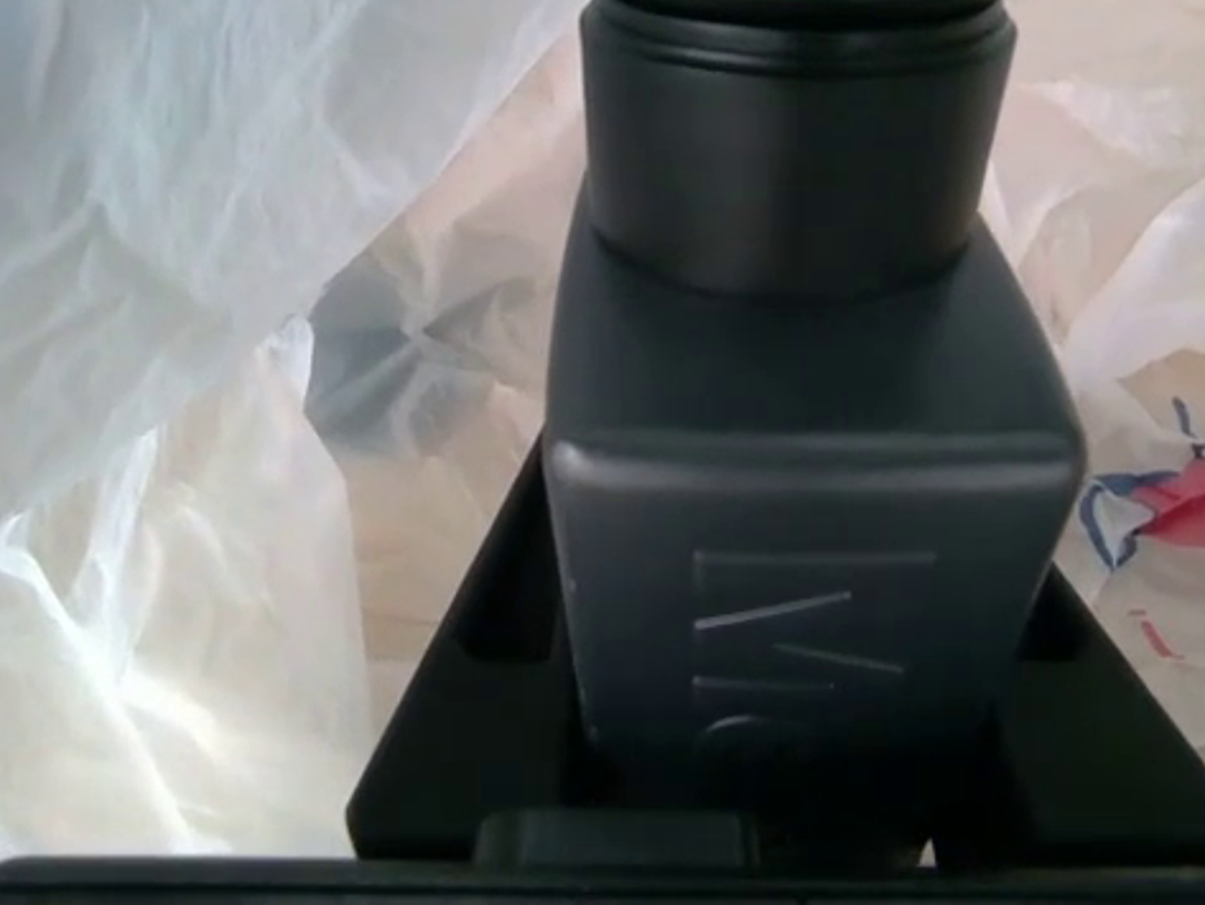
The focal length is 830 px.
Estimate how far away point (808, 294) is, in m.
0.065
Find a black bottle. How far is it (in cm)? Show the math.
Position in the image: (819, 455)
Edge pixels: (551, 384), (1063, 384)
Size in the image = 1063 - 551 = 512 px
Real size ≈ 3.7 cm
Distance = focal length · real size / size in the image = 830 · 3.7 / 512 = 6.0 cm
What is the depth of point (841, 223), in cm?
6.1
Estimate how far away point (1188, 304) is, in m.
0.196
